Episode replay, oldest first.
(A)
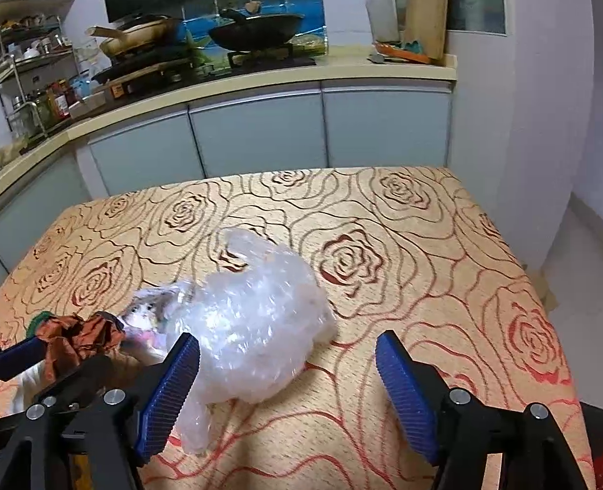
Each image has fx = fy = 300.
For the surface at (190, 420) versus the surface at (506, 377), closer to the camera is the surface at (190, 420).
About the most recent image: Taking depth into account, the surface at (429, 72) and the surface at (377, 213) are 25.3in apart.
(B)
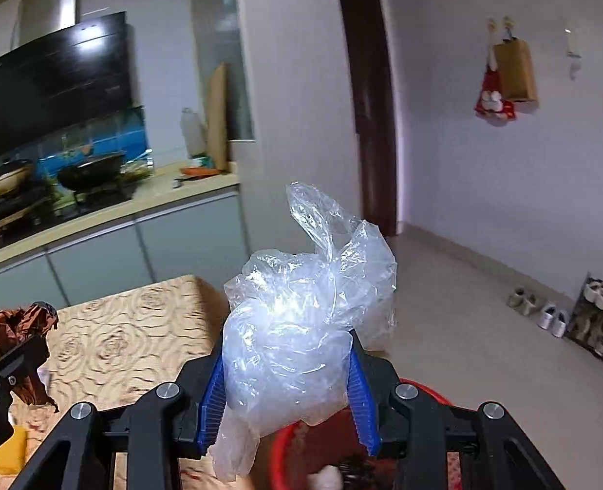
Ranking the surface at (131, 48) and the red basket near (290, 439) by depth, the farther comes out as the surface at (131, 48).
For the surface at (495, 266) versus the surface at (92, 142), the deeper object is the surface at (495, 266).
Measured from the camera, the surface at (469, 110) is 58.2in away.
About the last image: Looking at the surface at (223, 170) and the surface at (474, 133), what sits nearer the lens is the surface at (223, 170).
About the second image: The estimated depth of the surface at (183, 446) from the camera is 2.2in.
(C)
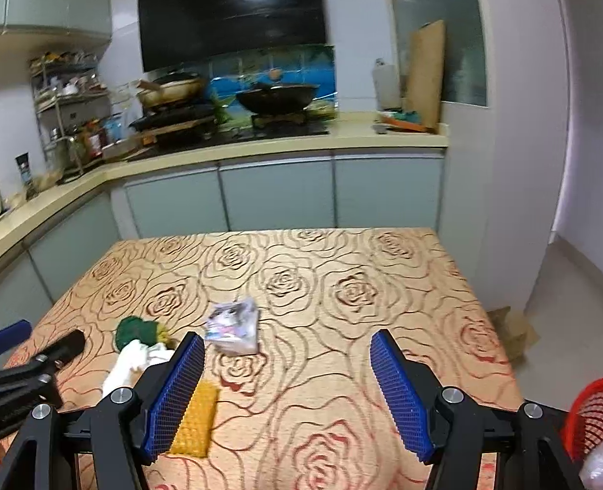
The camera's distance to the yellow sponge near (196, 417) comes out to 8.2in.
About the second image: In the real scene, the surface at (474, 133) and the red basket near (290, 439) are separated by 73.3in, point to point.
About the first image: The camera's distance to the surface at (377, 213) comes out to 12.0in.
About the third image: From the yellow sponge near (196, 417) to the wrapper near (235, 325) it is 4.3in.
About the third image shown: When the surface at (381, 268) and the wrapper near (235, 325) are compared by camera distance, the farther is the surface at (381, 268).
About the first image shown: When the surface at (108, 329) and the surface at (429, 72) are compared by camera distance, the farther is the surface at (429, 72).
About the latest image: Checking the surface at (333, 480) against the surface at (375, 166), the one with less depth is the surface at (333, 480).
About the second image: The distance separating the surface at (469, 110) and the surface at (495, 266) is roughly 38.4in.
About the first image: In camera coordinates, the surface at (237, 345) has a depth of 5.1in.
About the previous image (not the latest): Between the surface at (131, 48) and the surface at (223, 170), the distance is 35.4in.
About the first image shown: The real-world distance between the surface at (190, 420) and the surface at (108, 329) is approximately 2.7in.
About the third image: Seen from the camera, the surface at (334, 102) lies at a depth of 52.0in.
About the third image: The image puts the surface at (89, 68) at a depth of 40.1in.
